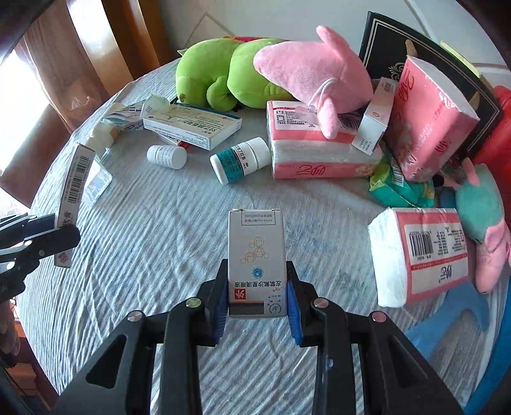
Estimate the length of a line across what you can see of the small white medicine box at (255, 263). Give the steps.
True size ≈ 3.1 cm
Opposite edges: (228, 263), (286, 263)
Apparent size = 286 - 228 = 58 px
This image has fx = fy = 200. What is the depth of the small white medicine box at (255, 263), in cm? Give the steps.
Depth = focal length · true size / apparent size = 200 · 3.1 / 58 = 10.7 cm
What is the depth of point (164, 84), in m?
0.33
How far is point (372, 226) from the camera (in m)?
0.18
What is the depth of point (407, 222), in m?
0.13
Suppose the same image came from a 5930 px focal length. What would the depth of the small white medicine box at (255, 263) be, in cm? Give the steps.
Depth = focal length · true size / apparent size = 5930 · 3.1 / 58 = 316.9 cm
